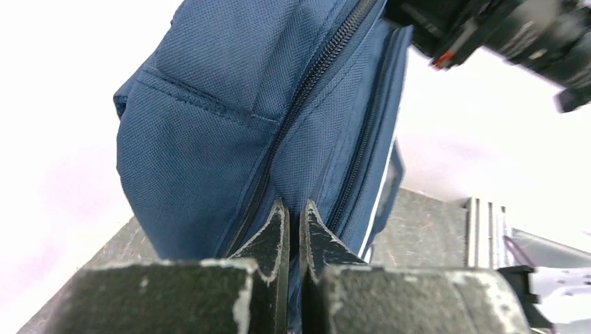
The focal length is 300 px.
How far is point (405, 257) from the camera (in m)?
0.633
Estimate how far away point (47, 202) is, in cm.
51.5
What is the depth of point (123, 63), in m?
0.571
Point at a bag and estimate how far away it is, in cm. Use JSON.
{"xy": [257, 101], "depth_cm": 14.4}
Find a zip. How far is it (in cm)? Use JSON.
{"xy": [333, 48], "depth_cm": 15.0}
